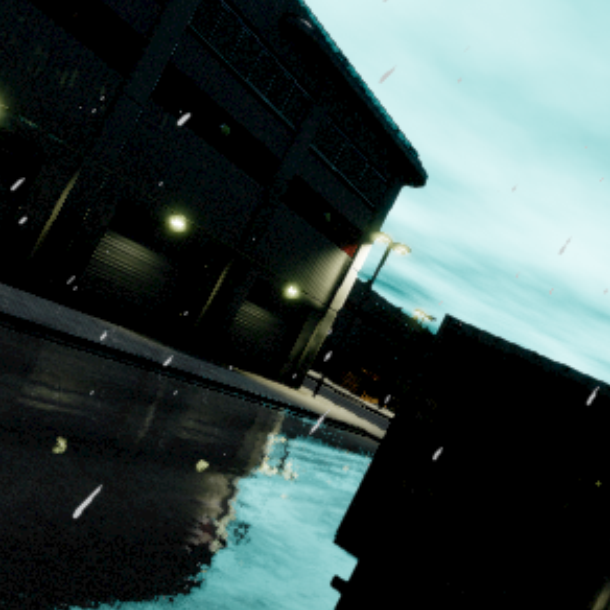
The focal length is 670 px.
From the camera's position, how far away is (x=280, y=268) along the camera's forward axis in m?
33.6

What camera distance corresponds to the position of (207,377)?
80.8 ft

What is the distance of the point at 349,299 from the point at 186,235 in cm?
4450

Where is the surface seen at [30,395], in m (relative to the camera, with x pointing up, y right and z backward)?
(-1.69, -4.68, -12.79)

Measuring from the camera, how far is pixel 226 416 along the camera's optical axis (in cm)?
2004

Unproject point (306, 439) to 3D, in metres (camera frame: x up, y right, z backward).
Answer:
(-4.67, 0.18, -22.80)

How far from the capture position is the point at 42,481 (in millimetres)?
8977

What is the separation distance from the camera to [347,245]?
36.7m

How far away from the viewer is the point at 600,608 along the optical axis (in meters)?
7.05

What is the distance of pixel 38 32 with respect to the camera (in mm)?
22479

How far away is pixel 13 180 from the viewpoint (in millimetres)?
23733

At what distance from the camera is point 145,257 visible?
28232mm

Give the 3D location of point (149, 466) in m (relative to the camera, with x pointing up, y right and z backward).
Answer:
(-2.77, -2.49, -11.62)
